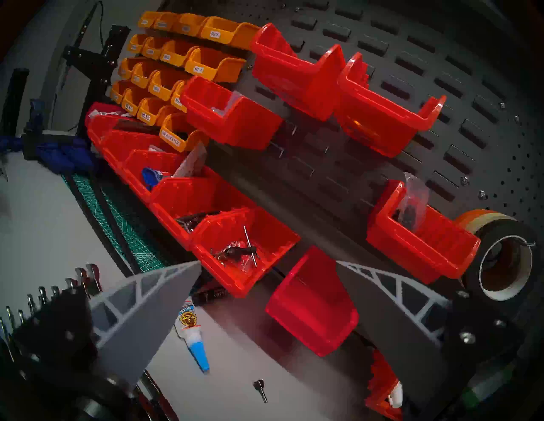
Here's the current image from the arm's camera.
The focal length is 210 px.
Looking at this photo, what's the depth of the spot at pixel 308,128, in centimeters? ~38 cm
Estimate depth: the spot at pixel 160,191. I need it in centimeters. ~31 cm
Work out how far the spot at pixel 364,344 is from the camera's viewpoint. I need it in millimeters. ~423 mm
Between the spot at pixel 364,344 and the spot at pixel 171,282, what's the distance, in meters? ~0.51 m
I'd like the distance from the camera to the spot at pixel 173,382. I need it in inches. ~8 in
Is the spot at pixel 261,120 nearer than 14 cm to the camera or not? No
